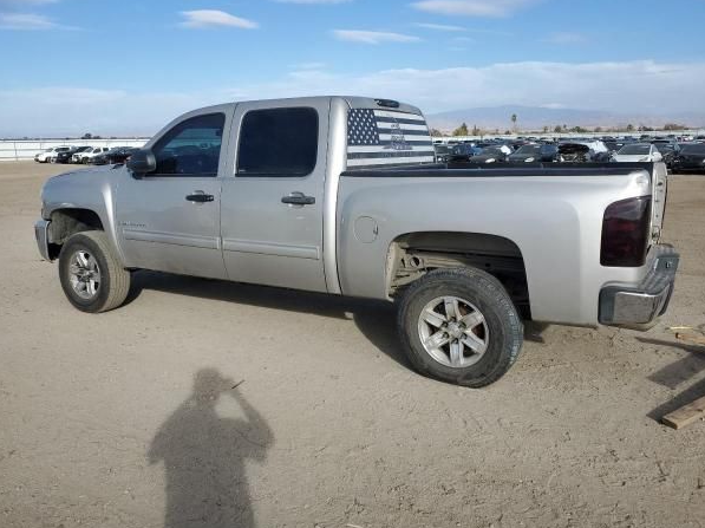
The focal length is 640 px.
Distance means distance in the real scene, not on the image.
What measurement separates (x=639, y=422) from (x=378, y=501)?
5.83ft

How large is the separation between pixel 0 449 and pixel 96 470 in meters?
0.68

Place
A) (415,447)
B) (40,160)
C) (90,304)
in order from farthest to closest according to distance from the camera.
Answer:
(40,160) > (90,304) > (415,447)

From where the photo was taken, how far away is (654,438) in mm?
3638

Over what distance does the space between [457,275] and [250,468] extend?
1.84 metres

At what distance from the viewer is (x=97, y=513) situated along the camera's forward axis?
3.02 metres

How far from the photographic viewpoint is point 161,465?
3.43m

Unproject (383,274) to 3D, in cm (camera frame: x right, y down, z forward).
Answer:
(22, 8, 457)

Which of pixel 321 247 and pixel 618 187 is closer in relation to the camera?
pixel 618 187

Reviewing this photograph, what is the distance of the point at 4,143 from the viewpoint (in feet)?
209

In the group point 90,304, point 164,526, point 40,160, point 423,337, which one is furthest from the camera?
point 40,160

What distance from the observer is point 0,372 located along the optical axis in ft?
15.7

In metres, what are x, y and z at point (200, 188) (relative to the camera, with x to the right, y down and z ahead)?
(-1.29, -0.64, 5.37)

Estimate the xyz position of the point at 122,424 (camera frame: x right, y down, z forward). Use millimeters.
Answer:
(-1412, 985, 3914)

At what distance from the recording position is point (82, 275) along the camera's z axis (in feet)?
20.7

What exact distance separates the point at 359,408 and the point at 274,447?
2.29ft

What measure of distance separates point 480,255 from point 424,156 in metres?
1.86

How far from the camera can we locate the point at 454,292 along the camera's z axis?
426 centimetres

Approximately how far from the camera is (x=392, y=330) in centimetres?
569

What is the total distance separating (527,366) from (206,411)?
2348 millimetres

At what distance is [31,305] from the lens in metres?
6.67

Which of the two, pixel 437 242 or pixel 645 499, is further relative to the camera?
pixel 437 242

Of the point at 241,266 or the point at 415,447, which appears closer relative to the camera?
the point at 415,447
